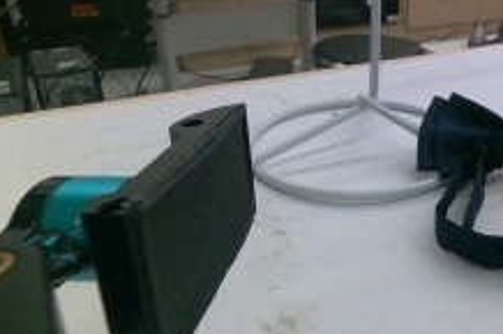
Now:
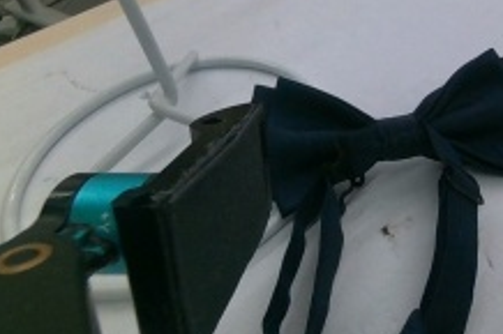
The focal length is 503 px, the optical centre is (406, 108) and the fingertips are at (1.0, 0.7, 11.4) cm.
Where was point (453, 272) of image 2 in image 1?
out of view
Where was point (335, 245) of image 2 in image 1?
[479, 199]
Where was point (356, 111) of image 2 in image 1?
out of view
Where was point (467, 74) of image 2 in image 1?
out of view
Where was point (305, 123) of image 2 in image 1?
[467, 122]
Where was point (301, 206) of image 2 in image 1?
[457, 171]
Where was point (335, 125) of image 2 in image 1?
[488, 127]
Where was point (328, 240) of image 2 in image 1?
[477, 195]
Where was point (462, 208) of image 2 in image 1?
out of view
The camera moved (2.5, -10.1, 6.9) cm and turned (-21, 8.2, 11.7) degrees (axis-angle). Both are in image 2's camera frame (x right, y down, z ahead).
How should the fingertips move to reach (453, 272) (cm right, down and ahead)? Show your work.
Match in image 1: out of view, so can't triangulate
Depth by eye ~ 15.9 cm
Right of the camera = (x - centre x) * depth / focal length = (453 - 406) * 15.9 / 503 = 1.5 cm
Down from the camera = (y - centre y) * depth / focal length = (272 - 108) * 15.9 / 503 = 5.2 cm
Offset = (right, down, depth) - fingertips = (1.5, 5.2, 15.9) - (1.0, 0.7, 11.4) = (0.5, 4.5, 4.5) cm
Between the fingers? no
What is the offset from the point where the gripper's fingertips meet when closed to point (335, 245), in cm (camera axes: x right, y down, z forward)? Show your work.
Match in image 1: (479, 199)
Lens distortion: small
Without the rotation = (479, 199) rotated by (21, -8.2, -11.7) degrees = (404, 4)
Parallax in y = 4 - 245 = -241 px
Pixels from centre = 4 - 108 = -104 px
Depth = (focal length * move down - pixels from centre * move ahead) / parallax = (503 * (-10.1) - (-104) * 6.9) / (-241) = (-5080.3 - (-717.6)) / (-241) = -4362.7 / (-241) = 18.1 cm
Right of the camera = (x - centre x) * depth / focal length = (335 - 406) * 18.1 / 503 = -2.6 cm
Down from the camera = (y - centre y) * depth / focal length = (245 - 108) * 18.1 / 503 = 4.9 cm
Offset = (right, down, depth) - fingertips = (-2.6, 4.9, 18.1) - (1.0, 0.7, 11.4) = (-3.6, 4.2, 6.7) cm
Between the fingers? no
